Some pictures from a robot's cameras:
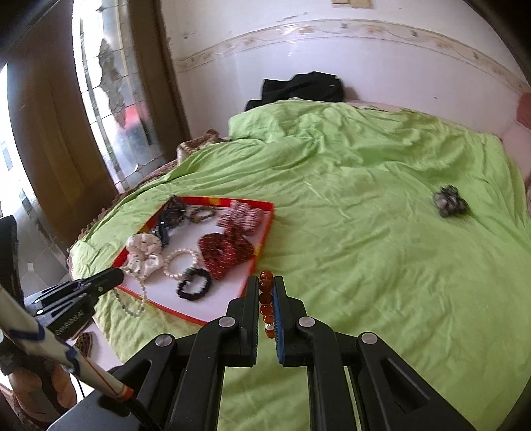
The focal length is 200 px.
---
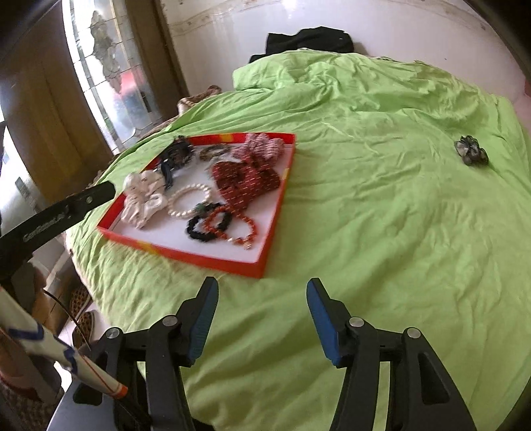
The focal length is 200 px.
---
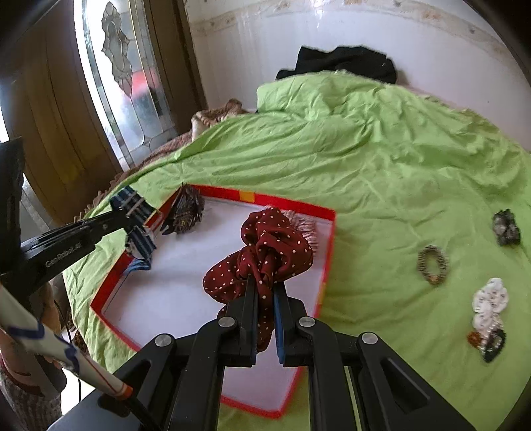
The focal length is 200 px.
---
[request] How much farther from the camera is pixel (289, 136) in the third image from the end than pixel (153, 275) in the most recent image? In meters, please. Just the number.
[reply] 0.372
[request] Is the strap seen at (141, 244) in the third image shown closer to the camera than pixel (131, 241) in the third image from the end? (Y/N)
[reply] Y
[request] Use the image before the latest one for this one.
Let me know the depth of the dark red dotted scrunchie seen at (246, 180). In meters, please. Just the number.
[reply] 0.250
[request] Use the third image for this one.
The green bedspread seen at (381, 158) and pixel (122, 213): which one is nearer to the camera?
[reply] pixel (122, 213)
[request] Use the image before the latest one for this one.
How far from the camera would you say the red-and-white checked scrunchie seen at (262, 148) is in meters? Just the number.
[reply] 0.296
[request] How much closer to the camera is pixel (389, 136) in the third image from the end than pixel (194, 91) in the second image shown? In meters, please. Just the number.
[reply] 0.554
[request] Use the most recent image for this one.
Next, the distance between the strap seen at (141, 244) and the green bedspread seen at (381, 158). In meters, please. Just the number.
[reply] 0.498
